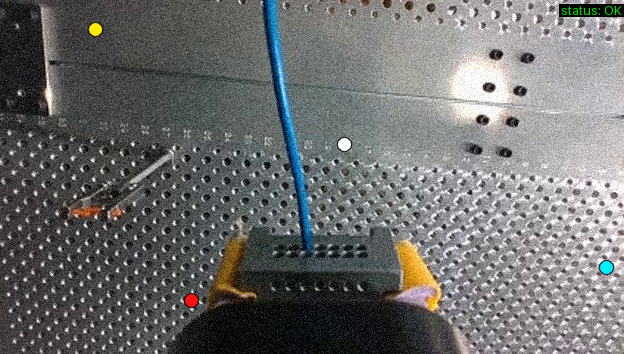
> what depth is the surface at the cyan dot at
about 48.5 centimetres
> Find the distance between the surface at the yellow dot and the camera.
about 40.7 centimetres
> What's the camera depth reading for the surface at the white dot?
about 44.1 centimetres
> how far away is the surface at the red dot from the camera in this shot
about 49.1 centimetres
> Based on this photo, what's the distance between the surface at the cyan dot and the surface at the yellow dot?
about 57.3 centimetres
